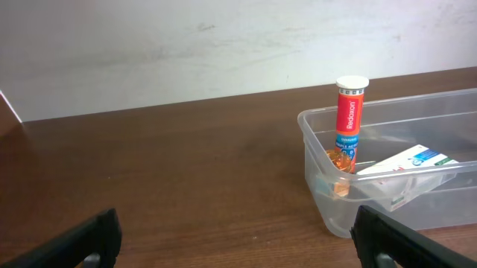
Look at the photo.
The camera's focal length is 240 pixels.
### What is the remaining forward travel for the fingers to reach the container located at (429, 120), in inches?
9.2 in

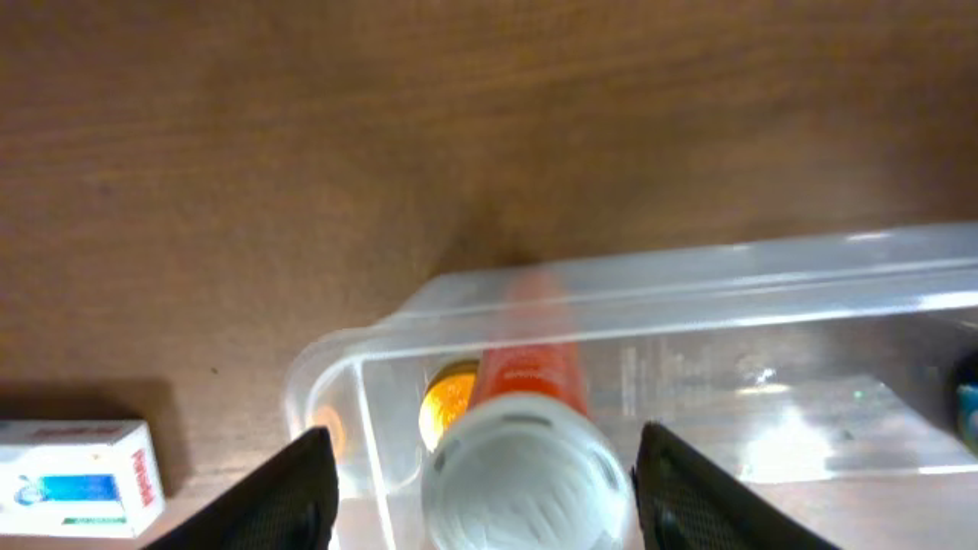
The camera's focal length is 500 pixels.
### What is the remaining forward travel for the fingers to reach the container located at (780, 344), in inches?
4.2 in

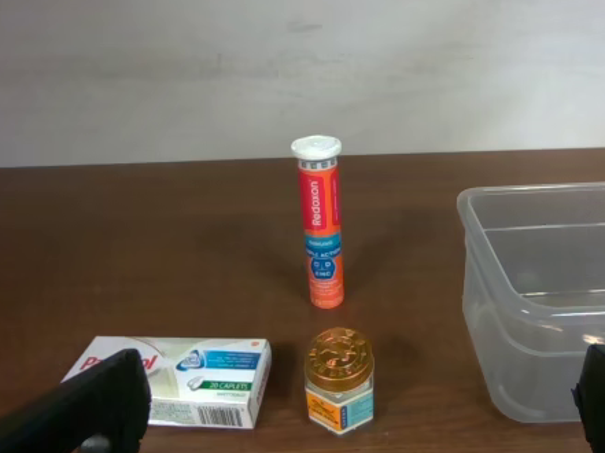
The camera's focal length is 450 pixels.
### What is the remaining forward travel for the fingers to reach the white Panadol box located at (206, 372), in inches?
5.0 in

